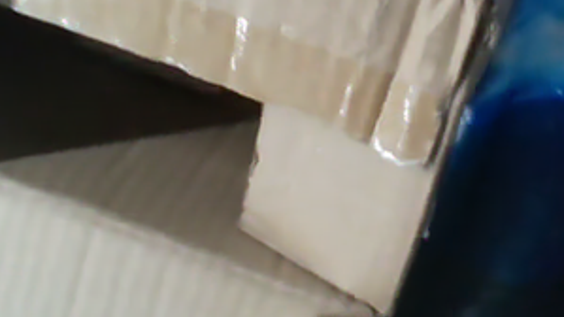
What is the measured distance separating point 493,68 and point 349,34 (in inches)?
6.31

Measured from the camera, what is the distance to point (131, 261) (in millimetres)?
267

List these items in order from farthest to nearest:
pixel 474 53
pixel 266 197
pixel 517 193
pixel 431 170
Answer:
pixel 517 193
pixel 266 197
pixel 431 170
pixel 474 53

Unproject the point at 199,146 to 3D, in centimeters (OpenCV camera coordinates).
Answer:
(-2.9, -0.4, 30.5)

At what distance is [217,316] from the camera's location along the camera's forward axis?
266mm

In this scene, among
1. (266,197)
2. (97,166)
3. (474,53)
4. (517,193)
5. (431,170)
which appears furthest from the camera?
(517,193)

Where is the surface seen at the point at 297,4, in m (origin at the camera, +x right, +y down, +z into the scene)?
(0.004, -0.039, 0.213)

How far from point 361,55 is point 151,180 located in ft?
0.325

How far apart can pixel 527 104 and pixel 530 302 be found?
0.108 meters

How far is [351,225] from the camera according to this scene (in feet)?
0.818

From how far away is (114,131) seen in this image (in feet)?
0.985

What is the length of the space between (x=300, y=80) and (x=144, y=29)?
4.6 centimetres

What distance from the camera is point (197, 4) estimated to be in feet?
0.735

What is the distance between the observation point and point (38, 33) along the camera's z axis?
0.336 meters

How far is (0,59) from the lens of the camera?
31.8cm

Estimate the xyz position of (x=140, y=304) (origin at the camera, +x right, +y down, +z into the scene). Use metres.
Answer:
(-0.043, 0.045, 0.270)

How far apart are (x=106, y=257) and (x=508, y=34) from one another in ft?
0.608

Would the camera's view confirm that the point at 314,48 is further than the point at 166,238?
No

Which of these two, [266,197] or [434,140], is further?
[266,197]

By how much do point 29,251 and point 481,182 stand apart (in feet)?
0.670

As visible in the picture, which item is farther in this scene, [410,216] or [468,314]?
[468,314]

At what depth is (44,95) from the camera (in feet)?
1.010

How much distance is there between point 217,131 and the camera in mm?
314
